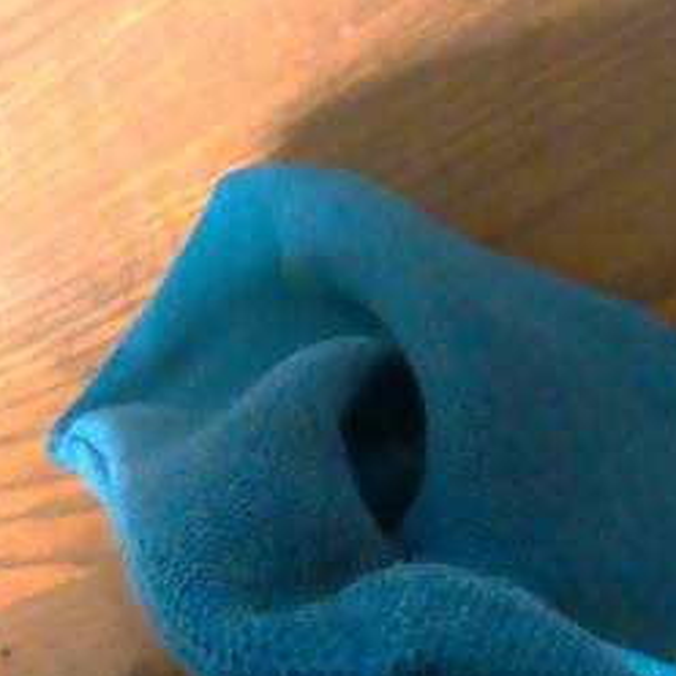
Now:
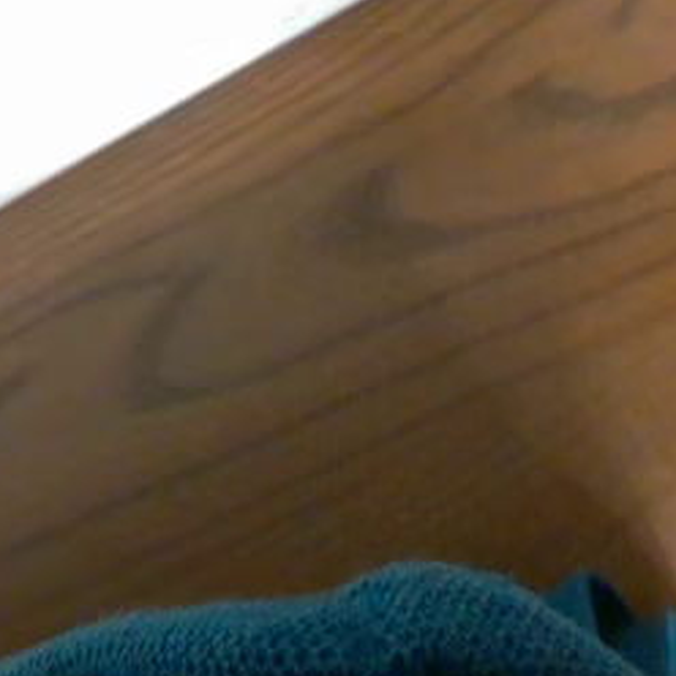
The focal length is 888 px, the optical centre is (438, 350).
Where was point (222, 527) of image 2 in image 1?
out of view
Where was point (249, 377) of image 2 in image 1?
out of view
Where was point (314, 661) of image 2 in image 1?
on the gripper
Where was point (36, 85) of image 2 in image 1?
out of view
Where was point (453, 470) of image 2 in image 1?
out of view
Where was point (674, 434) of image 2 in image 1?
out of view
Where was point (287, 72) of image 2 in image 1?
out of view
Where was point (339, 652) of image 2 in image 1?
on the gripper
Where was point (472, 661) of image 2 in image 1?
on the gripper
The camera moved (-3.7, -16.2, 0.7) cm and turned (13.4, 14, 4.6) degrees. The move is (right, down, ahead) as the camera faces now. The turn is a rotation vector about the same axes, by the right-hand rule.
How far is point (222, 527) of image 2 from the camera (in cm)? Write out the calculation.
Match in image 1: out of view, so can't triangulate
Estimated depth: about 29.6 cm
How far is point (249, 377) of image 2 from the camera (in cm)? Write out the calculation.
Match in image 1: out of view, so can't triangulate
Estimated depth: about 30.5 cm
